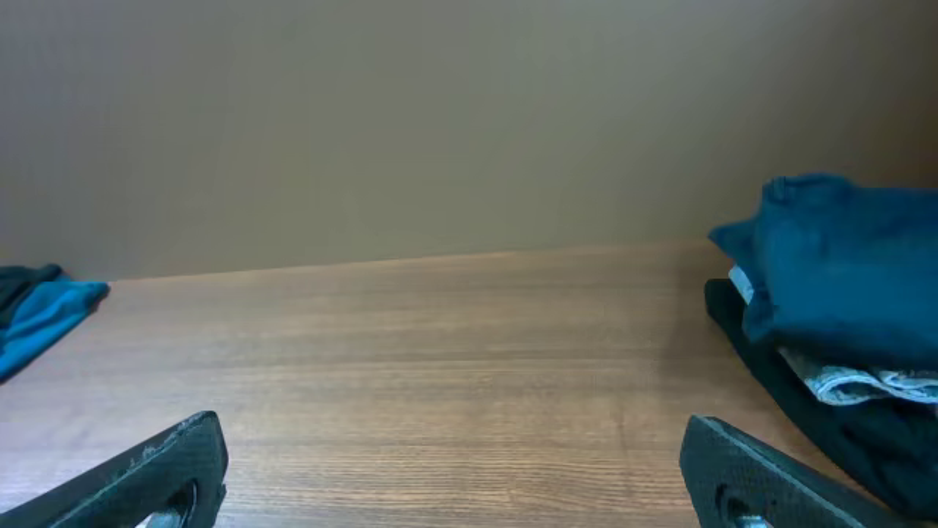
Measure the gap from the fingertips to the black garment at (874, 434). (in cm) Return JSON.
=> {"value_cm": 29.7}
